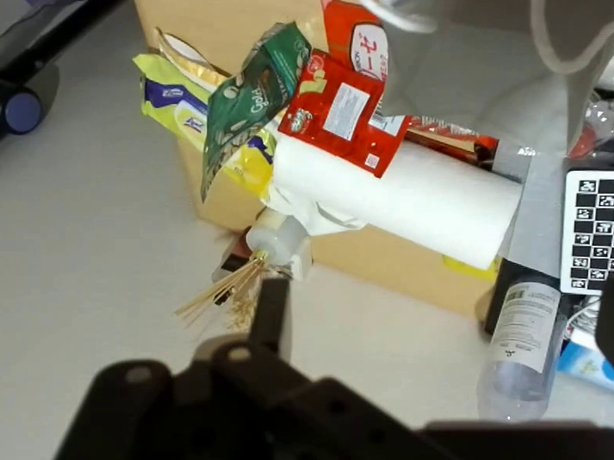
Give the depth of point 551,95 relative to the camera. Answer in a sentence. It's 12.9 inches away.
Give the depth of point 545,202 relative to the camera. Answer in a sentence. It's 25.0 inches away.
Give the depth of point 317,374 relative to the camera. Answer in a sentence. It's 33.3 inches away.
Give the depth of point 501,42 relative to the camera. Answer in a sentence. It's 14.7 inches away.
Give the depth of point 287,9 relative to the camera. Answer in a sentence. It's 25.2 inches away.
